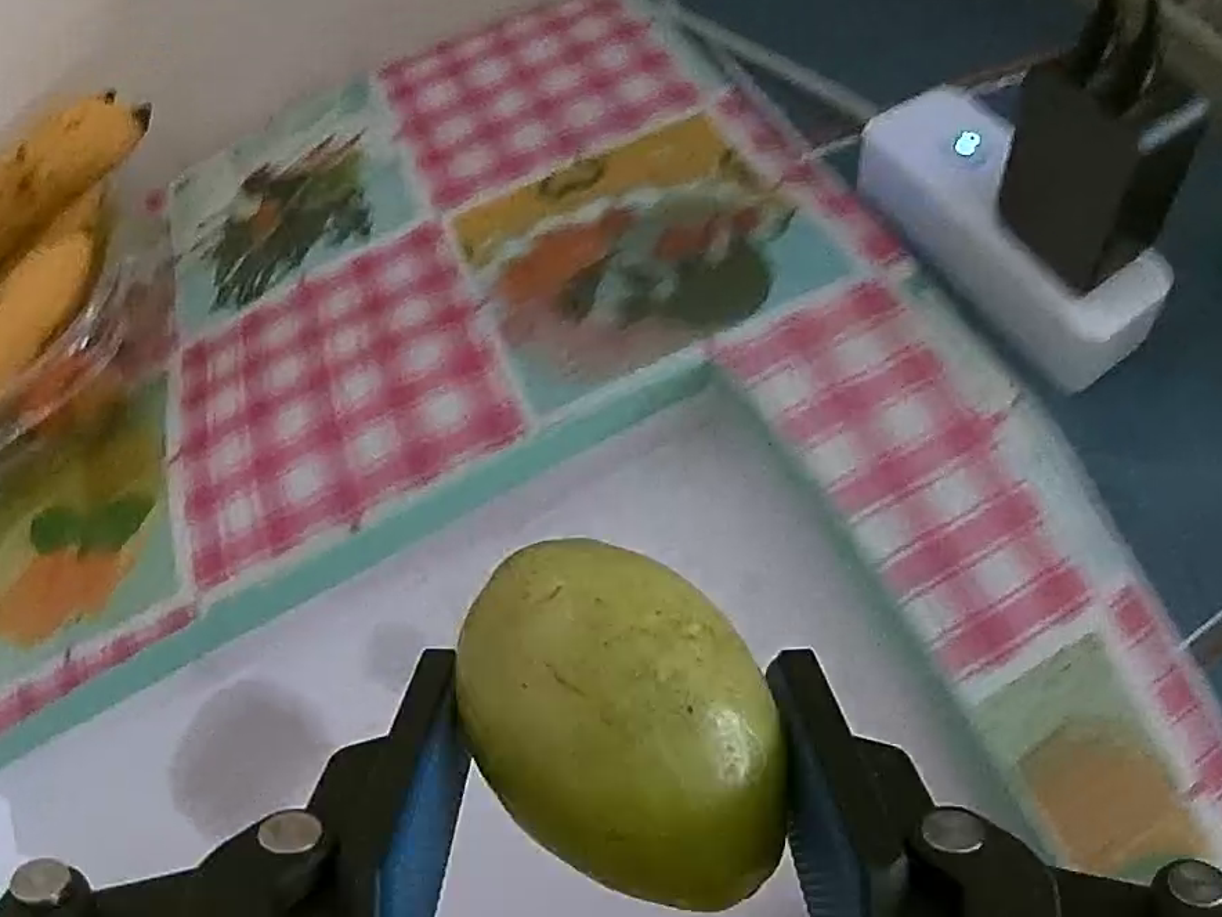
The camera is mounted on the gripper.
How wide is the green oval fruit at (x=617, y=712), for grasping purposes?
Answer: 35 mm
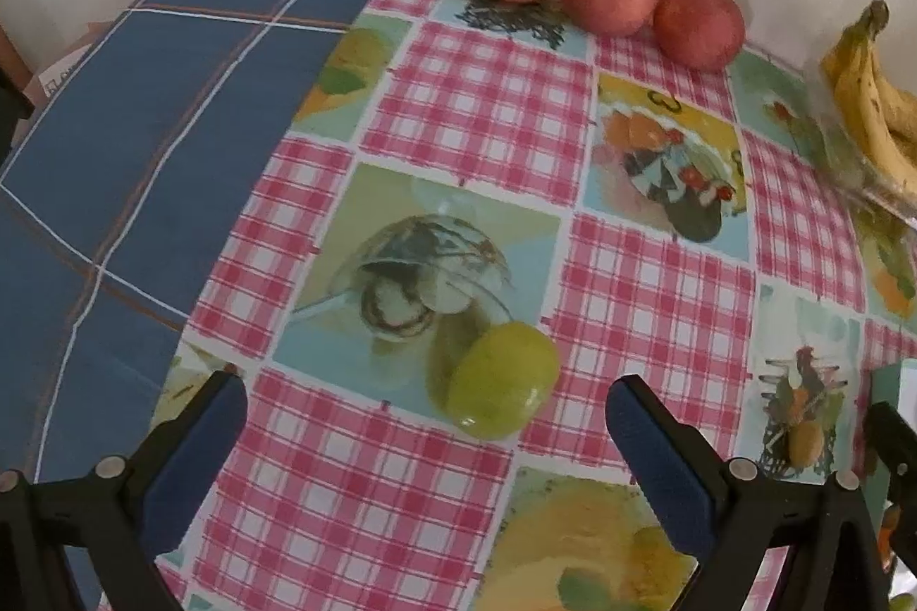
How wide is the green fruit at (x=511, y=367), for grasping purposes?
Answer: 47 mm
